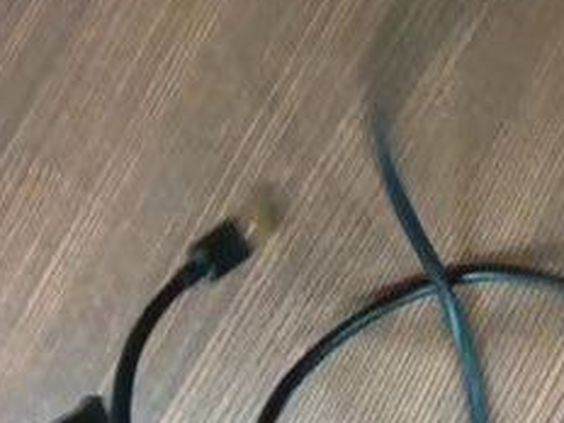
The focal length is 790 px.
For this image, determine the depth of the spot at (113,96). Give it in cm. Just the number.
32.0
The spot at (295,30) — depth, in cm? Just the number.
28.9
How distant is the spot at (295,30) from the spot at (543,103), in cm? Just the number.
9.5
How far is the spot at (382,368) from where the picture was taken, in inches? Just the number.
10.6
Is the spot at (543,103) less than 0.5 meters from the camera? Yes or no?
Yes
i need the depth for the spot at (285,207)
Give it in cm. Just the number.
28.7
